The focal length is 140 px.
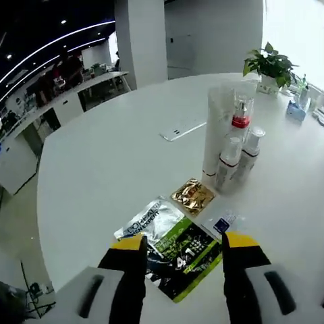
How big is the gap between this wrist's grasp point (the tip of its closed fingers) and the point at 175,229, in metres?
0.112

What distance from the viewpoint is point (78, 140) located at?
1.583ft

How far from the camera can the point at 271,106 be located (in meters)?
0.526

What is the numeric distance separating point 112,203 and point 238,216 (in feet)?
0.804

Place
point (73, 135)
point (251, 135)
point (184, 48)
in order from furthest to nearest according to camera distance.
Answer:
point (184, 48) → point (73, 135) → point (251, 135)

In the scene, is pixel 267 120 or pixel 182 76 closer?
pixel 267 120

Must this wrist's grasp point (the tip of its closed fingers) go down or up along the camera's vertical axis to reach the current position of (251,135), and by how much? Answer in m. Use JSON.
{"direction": "up", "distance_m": 0.103}

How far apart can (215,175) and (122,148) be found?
0.266 meters

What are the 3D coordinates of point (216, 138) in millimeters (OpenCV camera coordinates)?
(75, -35, 188)

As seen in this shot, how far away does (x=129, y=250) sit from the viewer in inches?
3.17

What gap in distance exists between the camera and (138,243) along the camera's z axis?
0.088 m

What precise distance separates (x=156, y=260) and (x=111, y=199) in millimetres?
154

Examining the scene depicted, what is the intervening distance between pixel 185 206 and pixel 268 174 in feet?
0.694

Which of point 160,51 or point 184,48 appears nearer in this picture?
point 160,51

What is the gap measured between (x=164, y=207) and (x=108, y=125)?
0.407 m

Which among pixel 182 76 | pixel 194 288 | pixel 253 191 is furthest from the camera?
pixel 182 76

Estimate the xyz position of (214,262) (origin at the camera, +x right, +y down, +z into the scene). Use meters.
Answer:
(0.074, 0.152, 0.166)

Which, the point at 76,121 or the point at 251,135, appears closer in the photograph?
the point at 251,135

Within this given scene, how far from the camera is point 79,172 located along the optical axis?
1.171 ft

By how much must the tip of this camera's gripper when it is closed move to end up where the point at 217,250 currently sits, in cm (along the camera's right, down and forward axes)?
(6.7, 8.0, 5.8)

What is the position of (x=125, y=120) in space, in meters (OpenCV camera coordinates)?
(-0.140, -0.157, 0.516)

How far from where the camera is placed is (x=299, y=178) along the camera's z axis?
232mm

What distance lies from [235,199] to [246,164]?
0.236 feet

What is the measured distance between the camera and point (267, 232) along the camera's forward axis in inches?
7.04

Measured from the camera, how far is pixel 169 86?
793 millimetres

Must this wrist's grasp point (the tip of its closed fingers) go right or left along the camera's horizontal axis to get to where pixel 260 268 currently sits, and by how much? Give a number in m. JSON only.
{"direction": "right", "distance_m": 0.034}

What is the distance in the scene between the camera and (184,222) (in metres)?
0.224
